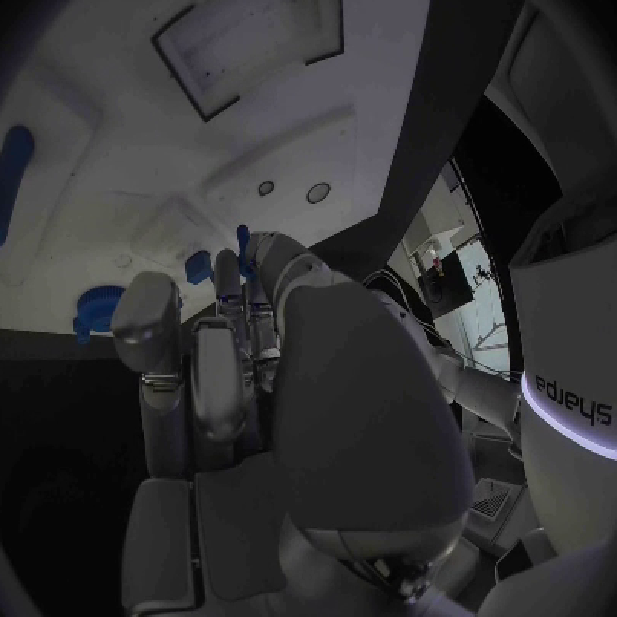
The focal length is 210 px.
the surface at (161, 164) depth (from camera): 8.9 cm.
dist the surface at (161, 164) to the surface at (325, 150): 10.7 cm.
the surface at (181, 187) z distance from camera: 11.0 cm.
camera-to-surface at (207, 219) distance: 14.4 cm.
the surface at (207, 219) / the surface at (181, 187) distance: 3.5 cm.
